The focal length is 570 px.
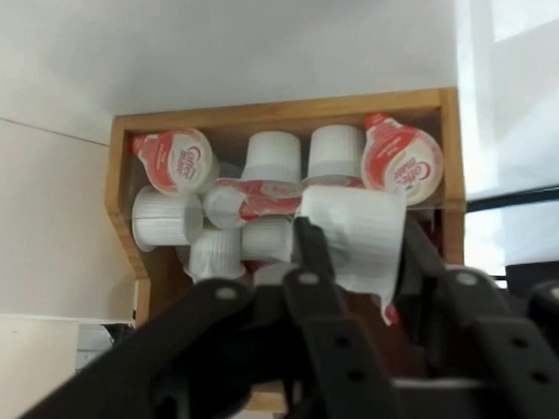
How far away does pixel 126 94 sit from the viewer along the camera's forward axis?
259 millimetres

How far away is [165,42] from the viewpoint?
212 mm

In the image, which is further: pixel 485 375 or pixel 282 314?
pixel 282 314

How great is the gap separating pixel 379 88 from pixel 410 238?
115 mm

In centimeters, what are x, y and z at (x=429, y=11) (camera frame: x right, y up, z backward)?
(5.0, 6.7, -19.2)

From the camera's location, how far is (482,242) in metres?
0.555

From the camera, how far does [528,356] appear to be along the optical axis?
96mm

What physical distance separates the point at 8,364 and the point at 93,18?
0.627ft

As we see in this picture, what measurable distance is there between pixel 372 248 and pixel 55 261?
19.4 cm

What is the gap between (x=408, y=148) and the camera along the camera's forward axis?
24.8cm

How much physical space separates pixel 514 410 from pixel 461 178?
177 mm

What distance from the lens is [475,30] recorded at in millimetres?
204

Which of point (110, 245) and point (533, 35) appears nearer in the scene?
point (533, 35)

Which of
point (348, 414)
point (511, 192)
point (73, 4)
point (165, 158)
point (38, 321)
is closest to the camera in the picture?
point (348, 414)

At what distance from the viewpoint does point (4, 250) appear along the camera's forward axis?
0.277 m

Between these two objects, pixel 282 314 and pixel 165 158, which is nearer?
pixel 282 314

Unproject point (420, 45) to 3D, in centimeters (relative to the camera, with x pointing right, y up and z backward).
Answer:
(5.3, 6.2, -21.4)

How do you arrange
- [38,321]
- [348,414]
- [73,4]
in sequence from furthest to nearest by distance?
1. [38,321]
2. [73,4]
3. [348,414]

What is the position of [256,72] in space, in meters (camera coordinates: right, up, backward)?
(-0.010, 0.057, -0.236)

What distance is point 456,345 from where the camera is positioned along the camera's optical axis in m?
0.113

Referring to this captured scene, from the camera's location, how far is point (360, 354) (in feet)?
0.312

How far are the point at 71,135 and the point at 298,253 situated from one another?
207 mm

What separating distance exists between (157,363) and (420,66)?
17.6cm
